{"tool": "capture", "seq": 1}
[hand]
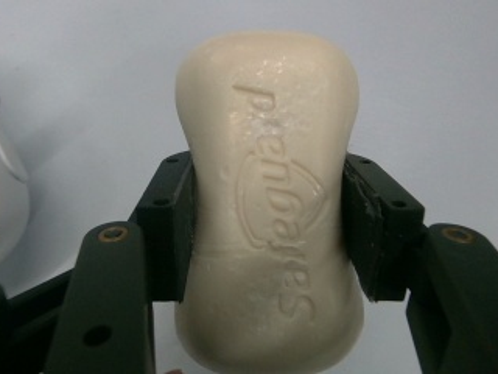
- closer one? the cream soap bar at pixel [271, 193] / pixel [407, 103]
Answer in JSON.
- {"result": "cream soap bar at pixel [271, 193]"}
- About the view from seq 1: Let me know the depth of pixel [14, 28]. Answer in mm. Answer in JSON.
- {"result_mm": 198}
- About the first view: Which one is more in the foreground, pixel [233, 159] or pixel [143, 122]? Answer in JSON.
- {"result": "pixel [233, 159]"}
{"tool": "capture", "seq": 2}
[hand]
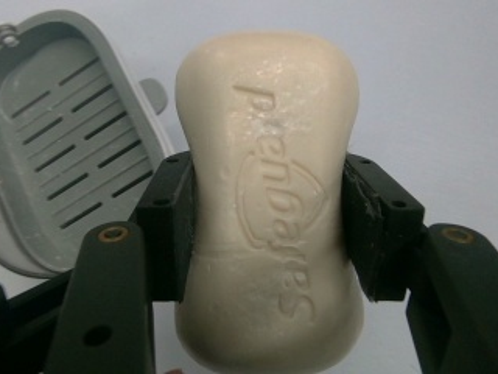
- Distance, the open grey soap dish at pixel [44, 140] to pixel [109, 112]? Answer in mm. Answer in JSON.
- {"result_mm": 40}
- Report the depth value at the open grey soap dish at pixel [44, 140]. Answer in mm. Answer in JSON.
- {"result_mm": 169}
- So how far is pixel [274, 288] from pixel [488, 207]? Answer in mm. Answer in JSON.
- {"result_mm": 199}
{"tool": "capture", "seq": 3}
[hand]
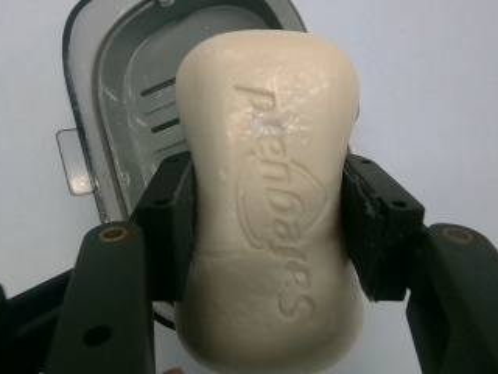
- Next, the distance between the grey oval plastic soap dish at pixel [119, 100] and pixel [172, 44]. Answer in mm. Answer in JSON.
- {"result_mm": 31}
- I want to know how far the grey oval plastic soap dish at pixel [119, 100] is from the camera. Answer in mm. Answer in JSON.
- {"result_mm": 134}
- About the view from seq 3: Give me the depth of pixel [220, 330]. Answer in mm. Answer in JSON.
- {"result_mm": 76}
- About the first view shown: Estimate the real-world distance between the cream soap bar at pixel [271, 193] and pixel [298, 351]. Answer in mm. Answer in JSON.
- {"result_mm": 36}
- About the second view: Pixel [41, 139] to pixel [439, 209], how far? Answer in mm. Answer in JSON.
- {"result_mm": 230}
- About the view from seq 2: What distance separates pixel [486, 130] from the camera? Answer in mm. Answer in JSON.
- {"result_mm": 223}
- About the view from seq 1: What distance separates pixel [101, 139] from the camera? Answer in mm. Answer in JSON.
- {"result_mm": 191}
